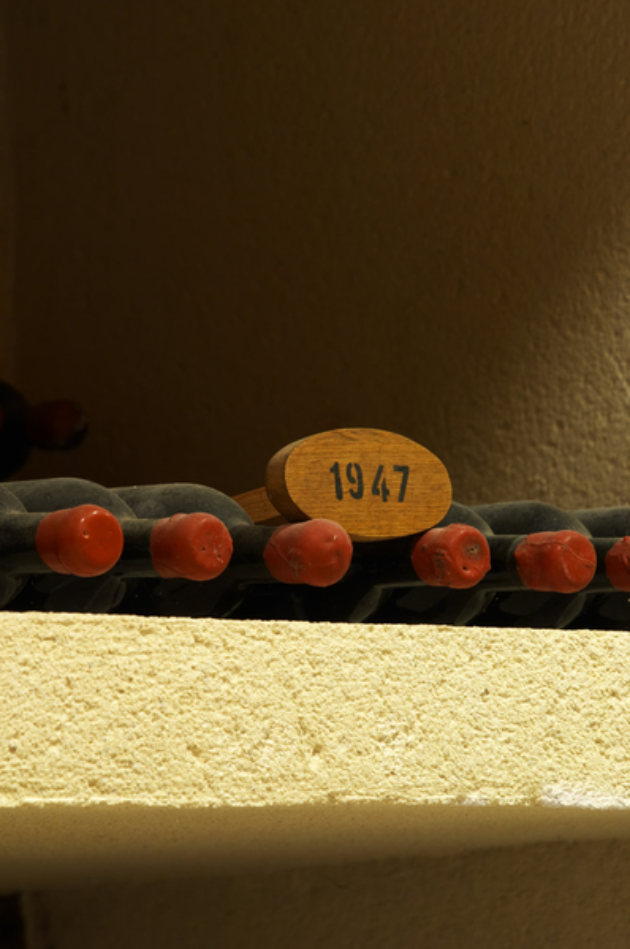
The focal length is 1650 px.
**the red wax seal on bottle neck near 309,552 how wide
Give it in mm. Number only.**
33

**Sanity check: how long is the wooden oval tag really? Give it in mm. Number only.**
77

